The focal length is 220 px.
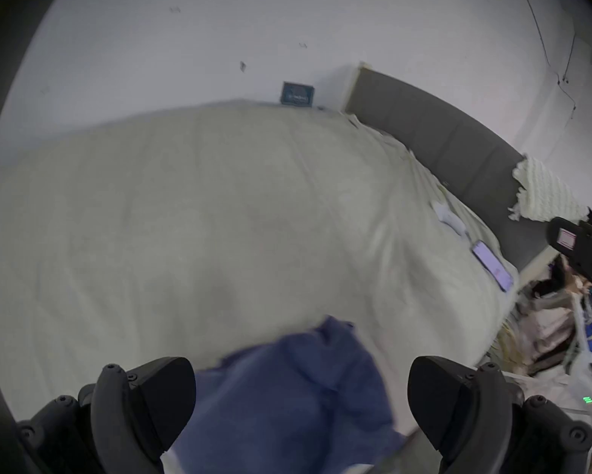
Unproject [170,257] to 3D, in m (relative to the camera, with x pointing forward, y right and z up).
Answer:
(0.271, -0.177, -0.026)

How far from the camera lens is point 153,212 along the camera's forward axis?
314 millimetres

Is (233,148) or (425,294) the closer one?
(425,294)

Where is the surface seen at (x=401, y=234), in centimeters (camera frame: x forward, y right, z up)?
(42.2, 22.5, 0.9)

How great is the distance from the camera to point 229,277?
0.276m

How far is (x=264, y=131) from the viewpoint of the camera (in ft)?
2.005

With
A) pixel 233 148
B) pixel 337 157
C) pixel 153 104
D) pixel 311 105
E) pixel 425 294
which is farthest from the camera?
pixel 311 105

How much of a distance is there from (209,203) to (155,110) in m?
0.817

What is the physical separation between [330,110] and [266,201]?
36.35 inches

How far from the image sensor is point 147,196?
0.335 meters

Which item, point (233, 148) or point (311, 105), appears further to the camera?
point (311, 105)

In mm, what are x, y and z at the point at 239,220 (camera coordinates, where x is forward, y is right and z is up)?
(346, -92, 28)

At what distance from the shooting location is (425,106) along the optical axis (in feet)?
2.115

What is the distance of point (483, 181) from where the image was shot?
50.6cm

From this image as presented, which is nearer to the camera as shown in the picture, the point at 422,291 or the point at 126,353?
the point at 126,353

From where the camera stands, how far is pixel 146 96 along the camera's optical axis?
67.2 centimetres

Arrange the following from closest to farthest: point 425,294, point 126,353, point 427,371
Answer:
point 427,371
point 126,353
point 425,294

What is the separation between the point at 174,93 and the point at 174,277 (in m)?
0.937

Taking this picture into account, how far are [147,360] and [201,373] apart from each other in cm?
6.8

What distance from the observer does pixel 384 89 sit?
31.46 inches

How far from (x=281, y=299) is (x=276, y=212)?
16.4 cm

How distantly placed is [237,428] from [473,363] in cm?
40.6

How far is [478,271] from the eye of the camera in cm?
41.9
